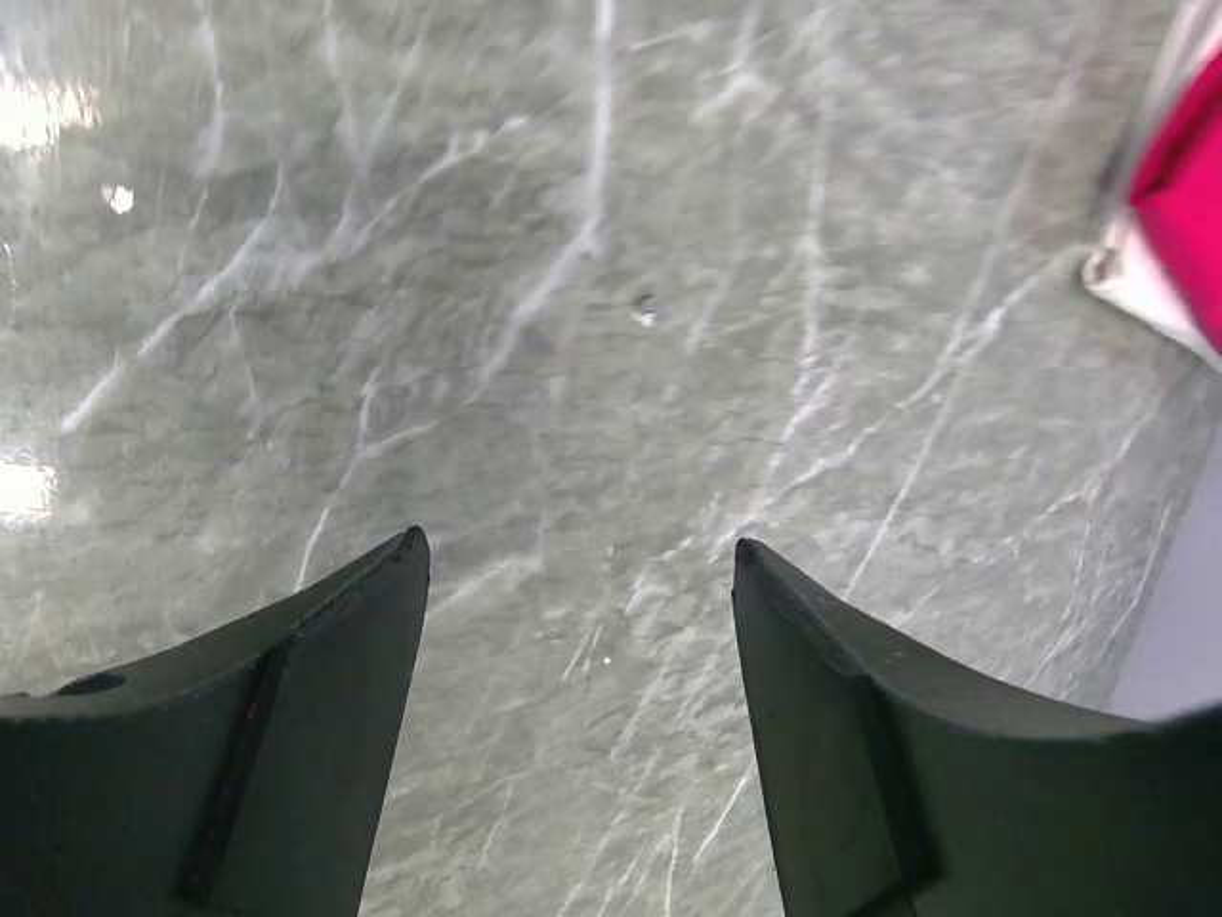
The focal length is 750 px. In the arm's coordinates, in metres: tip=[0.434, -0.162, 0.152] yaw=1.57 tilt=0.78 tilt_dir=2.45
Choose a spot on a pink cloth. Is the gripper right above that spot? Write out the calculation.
Pink cloth: at (1177, 182)
Going straight down, the gripper lands at: (388, 413)
Error right in the image: about 0.395 m
Error up in the image: about 0.086 m
Image right, in the arm's axes = (cos(yaw), sin(yaw)) = (cos(1.57), sin(1.57)) = (0.001, 1.000)
Image up, in the arm's axes = (-sin(yaw), cos(yaw)) = (-1.000, 0.001)
Move = error right * image right + error up * image up = 0.395 * (0.001, 1.000) + 0.086 * (-1.000, 0.001) = (-0.086, 0.395) m
New position = tip + move = (0.434, -0.162) + (-0.086, 0.395) = (0.348, 0.233) m
Distance to move = sqrt((-0.086)^2 + 0.395^2) = 0.404 m
Lined up (within 0.02 m)? 0.404 >= 0.02, so no
